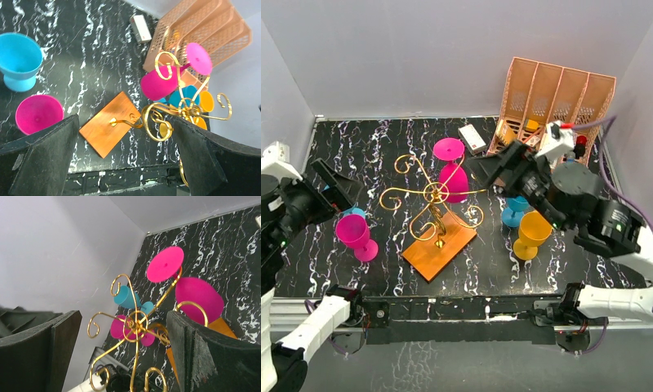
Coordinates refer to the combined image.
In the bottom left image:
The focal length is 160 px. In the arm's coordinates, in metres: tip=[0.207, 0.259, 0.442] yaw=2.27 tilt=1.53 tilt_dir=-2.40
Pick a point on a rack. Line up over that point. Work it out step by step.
Rack: at (136, 324)
Spot straight below the gripper: (246, 371)
Error right in the image ~ -0.075 m
Error up in the image ~ 0.050 m
Image right, in the arm's axes = (cos(yaw), sin(yaw)) = (cos(2.27), sin(2.27)) = (-0.644, 0.765)
Image up, in the arm's axes = (-sin(yaw), cos(yaw)) = (-0.765, -0.644)
Move = error right * image right + error up * image up = -0.075 * (-0.644, 0.765) + 0.050 * (-0.765, -0.644) = (0.010, -0.090) m
New position = tip + move = (0.207, 0.259) + (0.010, -0.090) = (0.217, 0.169) m
Length of the move = sqrt(0.010**2 + (-0.090)**2) = 0.091 m
Already lined up (within 0.02 m)? 0.091 >= 0.02, so no
